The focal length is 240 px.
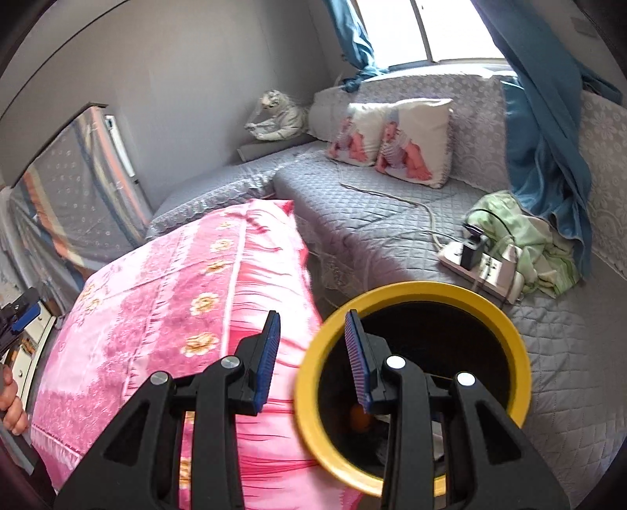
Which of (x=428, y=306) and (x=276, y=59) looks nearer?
(x=428, y=306)

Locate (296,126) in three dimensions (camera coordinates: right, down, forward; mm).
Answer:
(-157, -1205, 2027)

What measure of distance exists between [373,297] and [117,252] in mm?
2315

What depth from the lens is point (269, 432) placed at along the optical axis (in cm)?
18.3

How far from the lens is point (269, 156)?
196.4 cm

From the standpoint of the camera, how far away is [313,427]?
0.197 meters

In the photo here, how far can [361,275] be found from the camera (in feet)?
2.034

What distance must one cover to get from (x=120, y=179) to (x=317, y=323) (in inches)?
81.71

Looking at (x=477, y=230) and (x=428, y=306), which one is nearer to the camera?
(x=428, y=306)

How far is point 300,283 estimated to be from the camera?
453 millimetres

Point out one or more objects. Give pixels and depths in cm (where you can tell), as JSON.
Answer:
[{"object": "white power strip", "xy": [482, 266], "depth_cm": 39.2}, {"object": "bin", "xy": [309, 376], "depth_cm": 24.6}, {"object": "blue curtain", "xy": [544, 149]}, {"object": "crumpled green cloth", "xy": [537, 235]}]

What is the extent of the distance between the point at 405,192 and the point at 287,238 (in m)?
0.487

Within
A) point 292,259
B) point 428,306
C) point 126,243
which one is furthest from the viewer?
point 126,243

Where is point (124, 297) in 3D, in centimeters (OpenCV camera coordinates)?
(-44.1, 9.9, 42.8)

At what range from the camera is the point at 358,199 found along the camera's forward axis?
810 millimetres

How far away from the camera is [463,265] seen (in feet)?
1.330

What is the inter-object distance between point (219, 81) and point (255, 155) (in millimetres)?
918

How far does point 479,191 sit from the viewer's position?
724 mm
